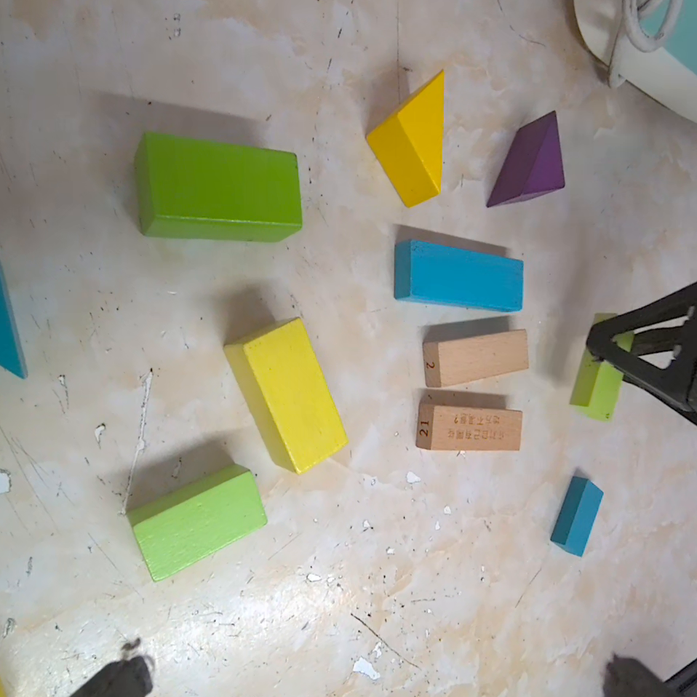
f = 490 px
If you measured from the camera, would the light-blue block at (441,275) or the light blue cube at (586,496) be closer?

light-blue block

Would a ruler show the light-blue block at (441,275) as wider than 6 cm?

nope

